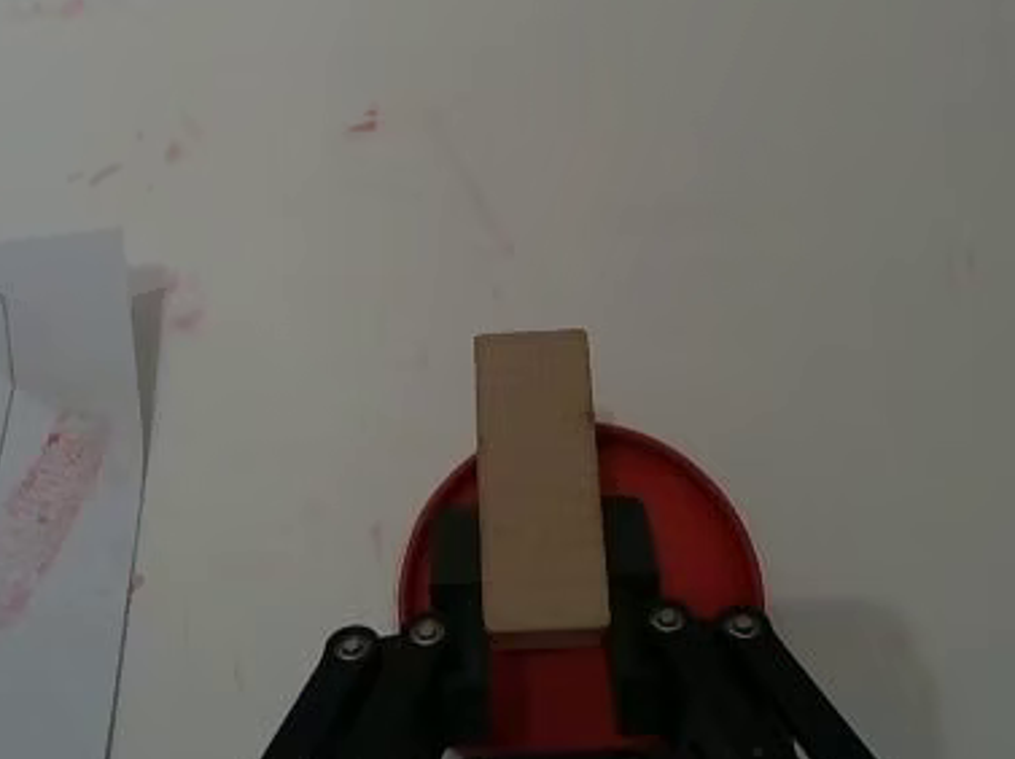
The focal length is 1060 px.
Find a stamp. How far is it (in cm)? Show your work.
Pixel: (539, 477)
Opposite edges: (531, 331), (548, 648)
Size in the image = sqrt((548 - 531)^2 + (648 - 331)^2) = 317 px
Physical size: about 4.9 cm
Depth = focal length * physical size / size in the image = 1060 * 4.9 / 317 = 16.4 cm
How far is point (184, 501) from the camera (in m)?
0.212
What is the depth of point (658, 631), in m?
0.148
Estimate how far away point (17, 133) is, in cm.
24.9
